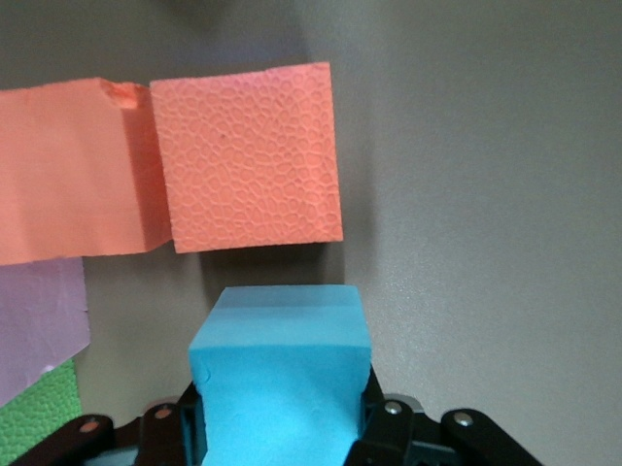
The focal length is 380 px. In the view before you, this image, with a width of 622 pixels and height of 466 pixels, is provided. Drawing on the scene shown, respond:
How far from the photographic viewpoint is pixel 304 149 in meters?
0.130

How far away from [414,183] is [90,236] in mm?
144

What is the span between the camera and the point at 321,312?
145 millimetres

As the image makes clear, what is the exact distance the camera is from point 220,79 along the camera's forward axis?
12.9 cm

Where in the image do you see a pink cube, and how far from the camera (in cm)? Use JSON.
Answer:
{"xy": [38, 320], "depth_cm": 16.7}

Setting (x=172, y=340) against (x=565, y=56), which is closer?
(x=565, y=56)

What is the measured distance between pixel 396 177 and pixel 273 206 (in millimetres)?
81

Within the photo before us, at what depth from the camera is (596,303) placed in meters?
0.196

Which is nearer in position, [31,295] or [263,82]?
[263,82]

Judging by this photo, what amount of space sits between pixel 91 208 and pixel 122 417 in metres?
0.147

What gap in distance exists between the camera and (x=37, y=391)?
186 mm

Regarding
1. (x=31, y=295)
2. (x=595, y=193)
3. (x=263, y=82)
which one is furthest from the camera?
(x=595, y=193)

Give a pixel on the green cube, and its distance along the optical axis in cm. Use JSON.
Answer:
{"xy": [30, 417], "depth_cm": 18.1}

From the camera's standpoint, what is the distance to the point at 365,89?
181mm

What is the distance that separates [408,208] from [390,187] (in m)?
0.014

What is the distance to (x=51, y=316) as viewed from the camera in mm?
176

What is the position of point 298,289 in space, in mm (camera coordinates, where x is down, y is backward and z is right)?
(25, -171, -7)

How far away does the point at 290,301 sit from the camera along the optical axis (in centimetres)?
15.5

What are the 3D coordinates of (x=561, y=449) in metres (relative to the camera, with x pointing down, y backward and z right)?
(0.122, -0.212, 0.141)
